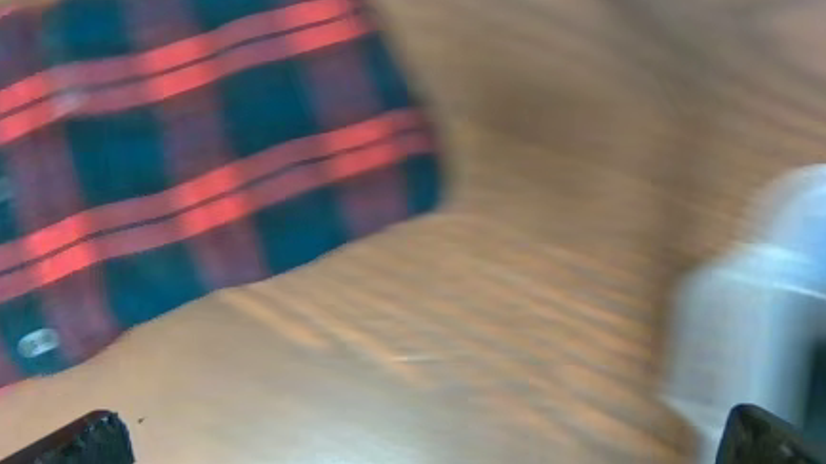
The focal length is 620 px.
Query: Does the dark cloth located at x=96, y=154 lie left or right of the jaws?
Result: left
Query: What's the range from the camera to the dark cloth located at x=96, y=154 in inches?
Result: 12.4
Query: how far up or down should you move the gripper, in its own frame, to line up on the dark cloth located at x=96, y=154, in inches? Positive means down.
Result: 1.4
